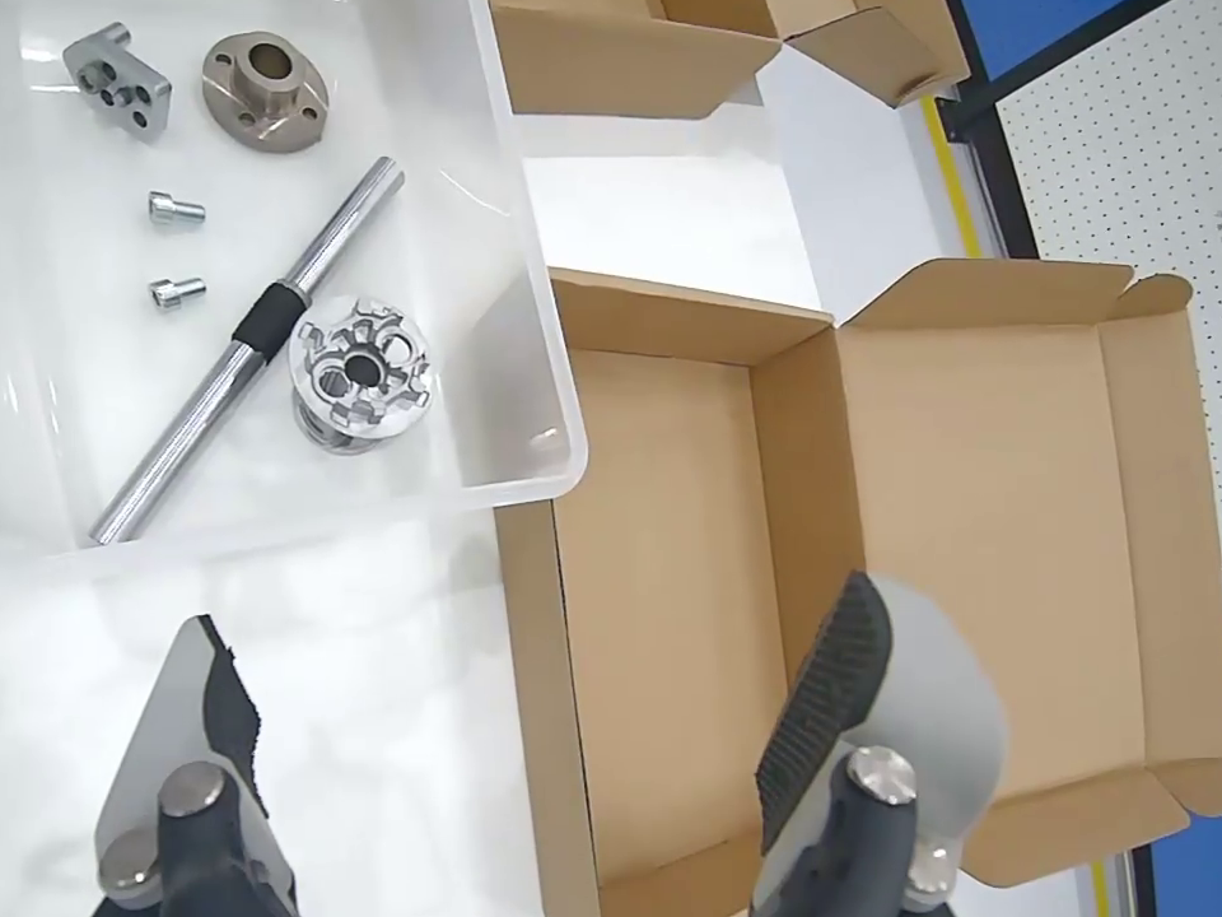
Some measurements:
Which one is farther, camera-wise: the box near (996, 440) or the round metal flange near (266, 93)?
box
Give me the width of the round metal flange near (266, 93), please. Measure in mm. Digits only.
55
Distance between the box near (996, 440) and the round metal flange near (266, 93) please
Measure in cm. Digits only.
44.0
